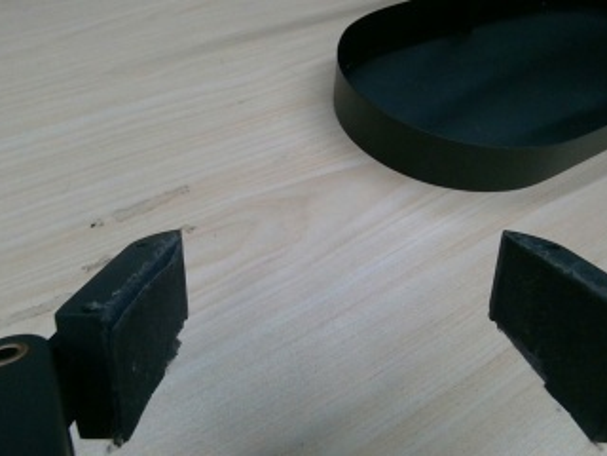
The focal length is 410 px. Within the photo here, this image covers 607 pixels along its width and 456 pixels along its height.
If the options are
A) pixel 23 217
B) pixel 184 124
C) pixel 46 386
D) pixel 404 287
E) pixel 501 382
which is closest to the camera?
pixel 46 386

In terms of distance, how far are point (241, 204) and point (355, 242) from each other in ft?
0.208

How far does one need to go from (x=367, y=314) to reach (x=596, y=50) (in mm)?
290

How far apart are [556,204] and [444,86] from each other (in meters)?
0.109

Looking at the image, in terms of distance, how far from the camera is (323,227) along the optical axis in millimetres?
211

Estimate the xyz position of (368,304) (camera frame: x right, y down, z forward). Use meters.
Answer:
(0.030, 0.035, 0.186)

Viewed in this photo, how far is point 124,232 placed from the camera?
0.207 metres

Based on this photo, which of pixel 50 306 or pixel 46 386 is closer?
pixel 46 386

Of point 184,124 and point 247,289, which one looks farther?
point 184,124

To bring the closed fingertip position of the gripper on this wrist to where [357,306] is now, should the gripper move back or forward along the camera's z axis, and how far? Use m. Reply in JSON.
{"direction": "forward", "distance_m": 0.071}

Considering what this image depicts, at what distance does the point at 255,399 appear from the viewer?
16.0 cm

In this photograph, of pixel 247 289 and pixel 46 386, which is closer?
pixel 46 386

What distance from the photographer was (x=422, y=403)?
0.161 m

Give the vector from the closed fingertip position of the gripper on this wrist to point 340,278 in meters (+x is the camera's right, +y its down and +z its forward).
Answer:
(0.008, 0.016, 0.080)

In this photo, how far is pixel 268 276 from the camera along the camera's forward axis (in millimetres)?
193

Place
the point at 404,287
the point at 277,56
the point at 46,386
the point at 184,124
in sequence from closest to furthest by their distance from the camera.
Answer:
the point at 46,386 < the point at 404,287 < the point at 184,124 < the point at 277,56

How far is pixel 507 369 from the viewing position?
0.553ft

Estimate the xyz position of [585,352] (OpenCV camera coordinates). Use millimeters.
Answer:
(49, 22, 71)

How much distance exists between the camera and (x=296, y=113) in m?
0.265

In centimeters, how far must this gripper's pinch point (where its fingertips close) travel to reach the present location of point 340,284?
8.1

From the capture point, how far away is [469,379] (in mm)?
166

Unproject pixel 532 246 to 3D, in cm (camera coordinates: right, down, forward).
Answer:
(4.8, 0.4, 8.5)

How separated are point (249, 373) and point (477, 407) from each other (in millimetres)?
91

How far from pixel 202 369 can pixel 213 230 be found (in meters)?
0.070

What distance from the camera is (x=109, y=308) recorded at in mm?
65

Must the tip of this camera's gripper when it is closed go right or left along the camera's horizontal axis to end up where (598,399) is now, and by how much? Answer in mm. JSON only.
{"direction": "right", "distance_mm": 40}
